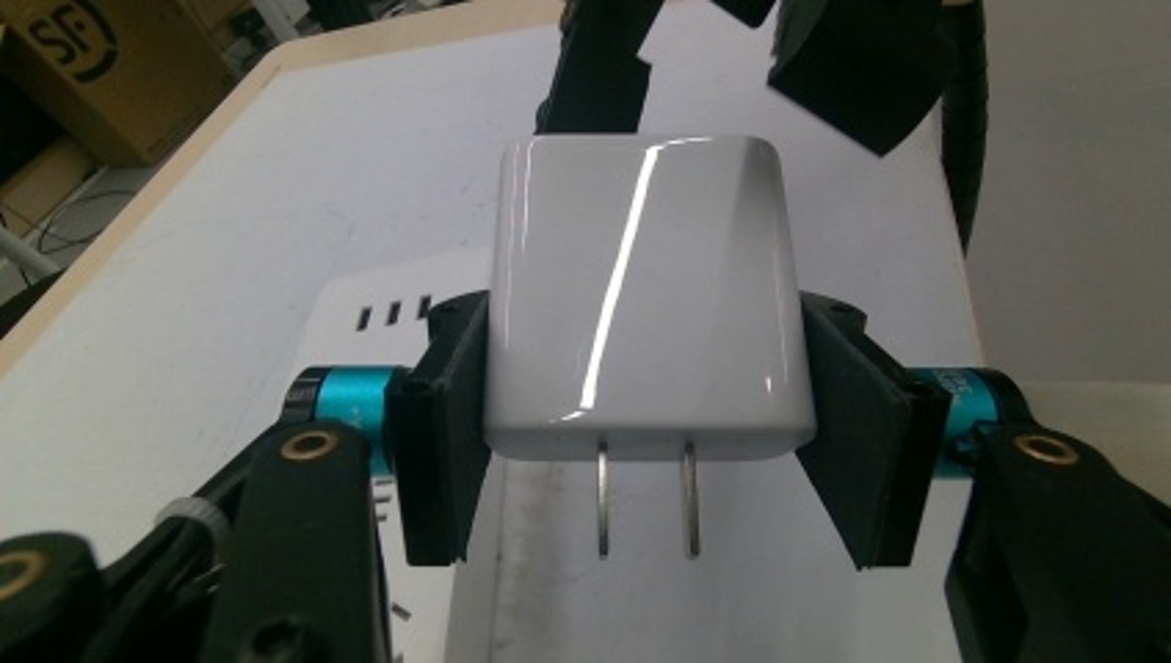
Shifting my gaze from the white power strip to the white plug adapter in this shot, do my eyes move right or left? right
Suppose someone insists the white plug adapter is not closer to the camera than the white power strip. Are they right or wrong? wrong
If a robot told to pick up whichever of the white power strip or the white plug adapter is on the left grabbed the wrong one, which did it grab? the white plug adapter
